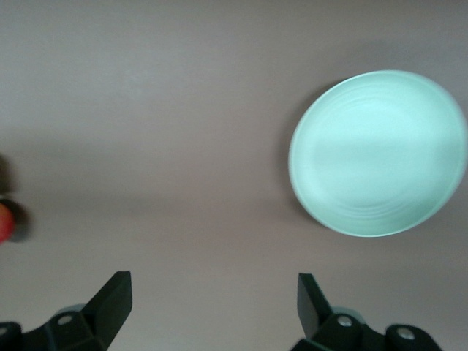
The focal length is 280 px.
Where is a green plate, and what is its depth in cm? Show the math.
Position in the image: (379, 153)
Edge pixels: (378, 71), (378, 236)
Apparent size = 236 - 71 = 165 px
True size ≈ 22.5 cm
Depth = focal length * true size / apparent size = 280 * 22.5 / 165 = 38.2 cm
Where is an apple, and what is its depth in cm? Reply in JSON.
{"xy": [5, 220], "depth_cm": 45.2}
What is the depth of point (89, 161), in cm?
44.4
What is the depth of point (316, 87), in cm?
38.5
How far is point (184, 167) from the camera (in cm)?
43.0
